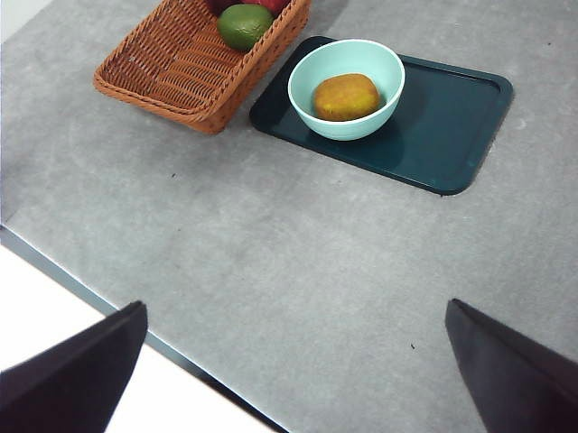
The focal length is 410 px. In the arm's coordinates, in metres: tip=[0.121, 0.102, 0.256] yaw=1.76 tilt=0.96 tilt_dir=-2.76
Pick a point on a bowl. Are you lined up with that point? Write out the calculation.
Bowl: pixel (368, 58)
Spot straight below the gripper: (372, 413)
Error right in the image ~ 0.031 m
Error up in the image ~ 0.352 m
Image right, in the arm's axes = (cos(yaw), sin(yaw)) = (cos(1.76), sin(1.76)) = (-0.188, 0.982)
Image up, in the arm's axes = (-sin(yaw), cos(yaw)) = (-0.982, -0.188)
Move = error right * image right + error up * image up = 0.031 * (-0.188, 0.982) + 0.352 * (-0.982, -0.188) = (-0.351, -0.036) m
Goal = tip + move = (0.121, 0.102) + (-0.351, -0.036) = (-0.230, 0.066) m
Distance to move = sqrt((-0.351)**2 + (-0.036)**2) = 0.353 m
Lined up (within 0.02 m)? 0.353 >= 0.02, so no
